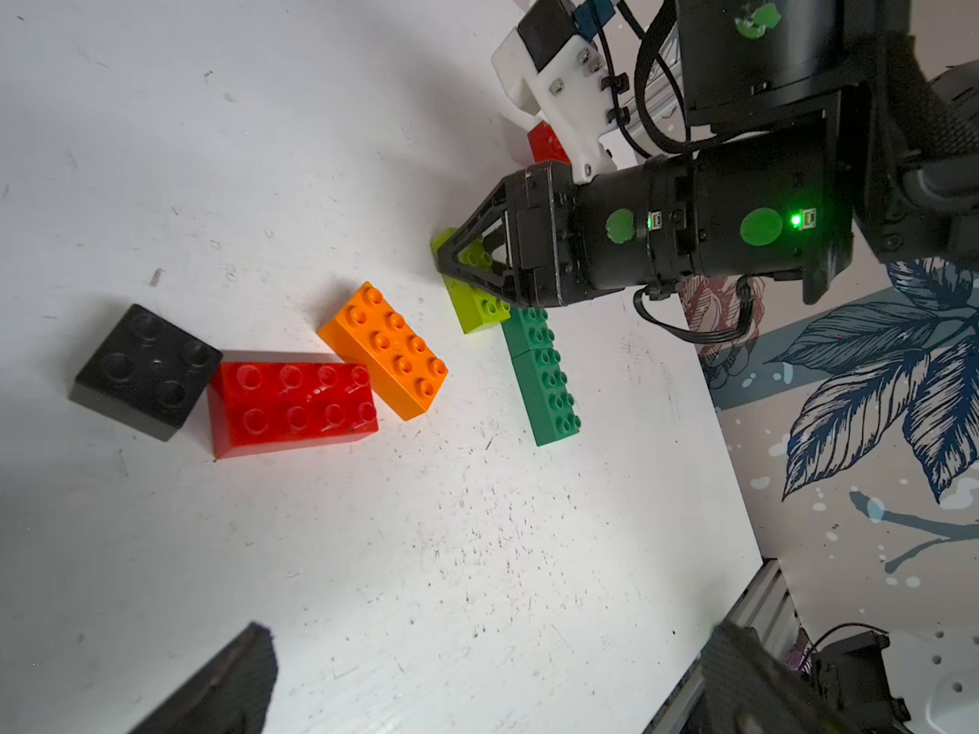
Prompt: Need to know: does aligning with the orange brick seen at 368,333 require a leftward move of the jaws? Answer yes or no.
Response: Yes

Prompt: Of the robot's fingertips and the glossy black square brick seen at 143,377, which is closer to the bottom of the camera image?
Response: The robot's fingertips are closer to the bottom edge than the glossy black square brick seen at 143,377.

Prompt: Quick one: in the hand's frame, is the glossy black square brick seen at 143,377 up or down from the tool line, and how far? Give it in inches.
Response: Shift 1.0 inches up.

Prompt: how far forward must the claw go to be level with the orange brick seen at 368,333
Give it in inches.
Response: Close to 5.8 inches.

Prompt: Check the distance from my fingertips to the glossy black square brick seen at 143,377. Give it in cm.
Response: 13.7 centimeters from the fingertips.

